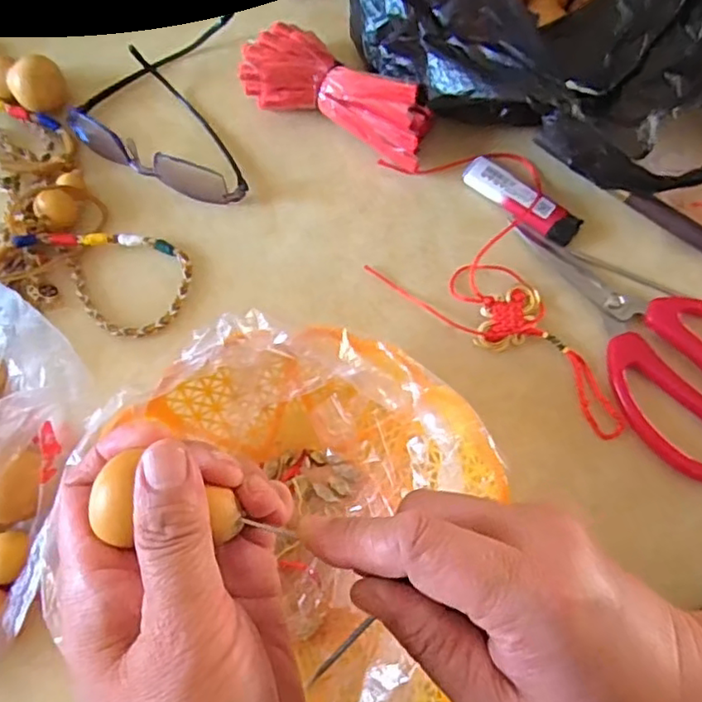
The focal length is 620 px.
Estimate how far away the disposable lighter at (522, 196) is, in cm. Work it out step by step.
Edge pixels: (468, 165), (575, 236)
Physical span ~ 8.2 cm
Apparent span = sqrt((575 - 468)**2 + (236 - 165)**2) = 128 px
Distance = focal length * physical span / apparent span = 620 * 8.2 / 128 = 39.7 cm
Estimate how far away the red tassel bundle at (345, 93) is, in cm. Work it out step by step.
Edge pixels: (241, 51), (426, 132)
Physical span ~ 13.3 cm
Apparent span = sqrt((426 - 241)**2 + (132 - 51)**2) = 202 px
Distance = focal length * physical span / apparent span = 620 * 13.3 / 202 = 40.8 cm
